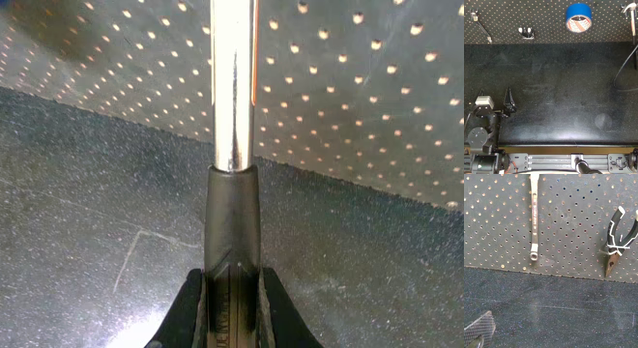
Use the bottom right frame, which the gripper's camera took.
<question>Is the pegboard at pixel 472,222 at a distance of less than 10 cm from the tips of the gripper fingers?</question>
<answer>no</answer>
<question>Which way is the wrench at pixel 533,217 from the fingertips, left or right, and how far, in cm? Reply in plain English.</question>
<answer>Measured left/right from the fingertips, the wrench at pixel 533,217 sits 7.8 cm to the left.</answer>
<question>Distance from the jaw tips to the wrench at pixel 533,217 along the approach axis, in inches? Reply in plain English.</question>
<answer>Along the gripper's pointing direction, the wrench at pixel 533,217 lies ahead of the fingertips by 9.4 in.</answer>
